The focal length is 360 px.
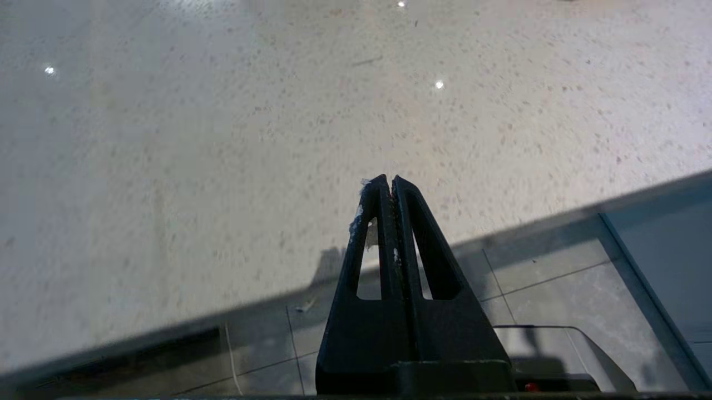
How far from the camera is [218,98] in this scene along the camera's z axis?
0.256 m

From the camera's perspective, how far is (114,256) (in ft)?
0.679

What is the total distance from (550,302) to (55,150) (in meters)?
1.128

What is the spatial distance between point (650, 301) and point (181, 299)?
125.6cm

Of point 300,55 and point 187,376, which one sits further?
point 187,376

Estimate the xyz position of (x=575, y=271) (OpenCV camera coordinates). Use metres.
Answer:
(0.641, 0.209, 1.061)

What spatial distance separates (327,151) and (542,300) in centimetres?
100.5

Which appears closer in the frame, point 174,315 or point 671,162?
point 174,315

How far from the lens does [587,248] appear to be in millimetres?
1093

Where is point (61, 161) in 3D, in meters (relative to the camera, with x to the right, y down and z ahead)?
(-0.191, -0.025, 0.233)

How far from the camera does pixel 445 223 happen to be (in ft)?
0.713

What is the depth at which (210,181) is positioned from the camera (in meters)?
0.228

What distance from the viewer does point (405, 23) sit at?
0.951ft

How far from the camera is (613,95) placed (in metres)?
0.262

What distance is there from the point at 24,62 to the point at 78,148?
0.320 feet

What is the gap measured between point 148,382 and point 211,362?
0.162m

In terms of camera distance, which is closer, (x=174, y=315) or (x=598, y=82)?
(x=174, y=315)

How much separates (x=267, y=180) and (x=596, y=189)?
0.208 meters

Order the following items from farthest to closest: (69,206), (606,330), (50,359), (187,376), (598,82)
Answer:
1. (606,330)
2. (187,376)
3. (598,82)
4. (69,206)
5. (50,359)

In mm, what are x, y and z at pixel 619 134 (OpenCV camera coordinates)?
(179, -46, 247)

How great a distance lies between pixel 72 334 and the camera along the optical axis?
0.620ft

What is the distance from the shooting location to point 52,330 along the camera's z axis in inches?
7.47

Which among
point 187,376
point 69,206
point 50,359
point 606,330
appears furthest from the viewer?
point 606,330
